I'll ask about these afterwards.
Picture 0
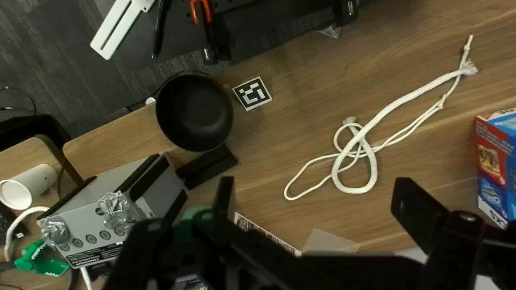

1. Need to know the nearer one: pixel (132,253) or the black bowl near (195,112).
Pixel (132,253).
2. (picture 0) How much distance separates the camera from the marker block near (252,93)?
Approximately 65.1 centimetres.
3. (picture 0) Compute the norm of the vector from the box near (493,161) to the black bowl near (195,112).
Approximately 64.3 centimetres.
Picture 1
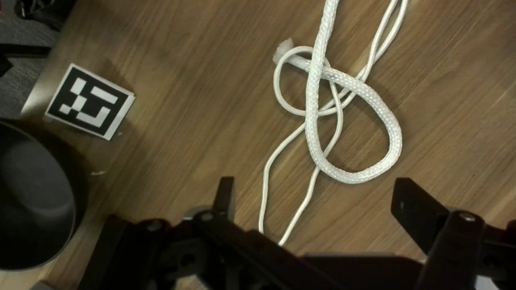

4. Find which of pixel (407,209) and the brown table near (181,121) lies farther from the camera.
The brown table near (181,121).
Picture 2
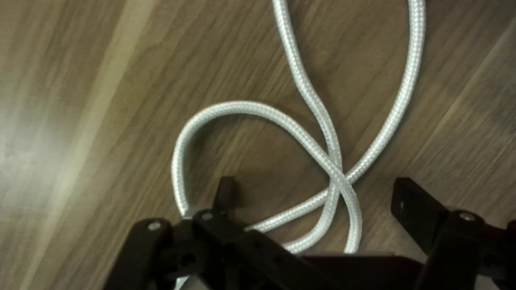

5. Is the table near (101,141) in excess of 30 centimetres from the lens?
No.
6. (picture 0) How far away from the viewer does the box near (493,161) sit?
Approximately 60.0 centimetres.
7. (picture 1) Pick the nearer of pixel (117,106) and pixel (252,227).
Pixel (117,106).
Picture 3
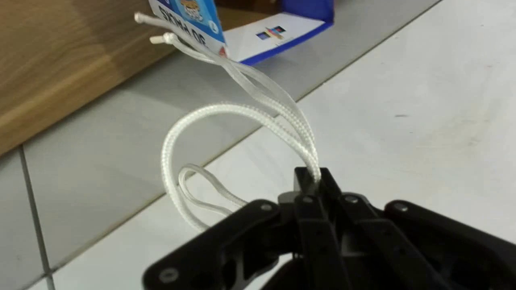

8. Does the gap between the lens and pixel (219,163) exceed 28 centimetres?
Yes.
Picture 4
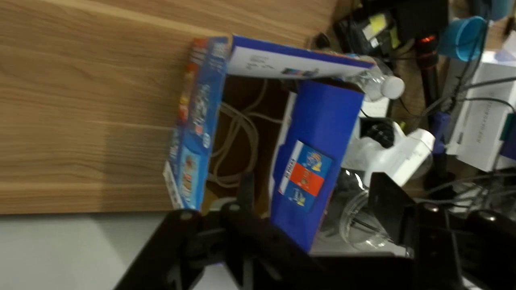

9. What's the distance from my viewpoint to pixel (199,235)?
Approximately 10.9 centimetres.
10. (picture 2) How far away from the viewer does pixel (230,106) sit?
Approximately 14.6 centimetres.
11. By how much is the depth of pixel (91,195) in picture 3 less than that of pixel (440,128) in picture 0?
23.2 centimetres.
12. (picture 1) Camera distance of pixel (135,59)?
Approximately 33.7 centimetres.
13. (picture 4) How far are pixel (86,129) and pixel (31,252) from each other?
Approximately 18.8 centimetres.
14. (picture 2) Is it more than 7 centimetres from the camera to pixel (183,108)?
Yes.
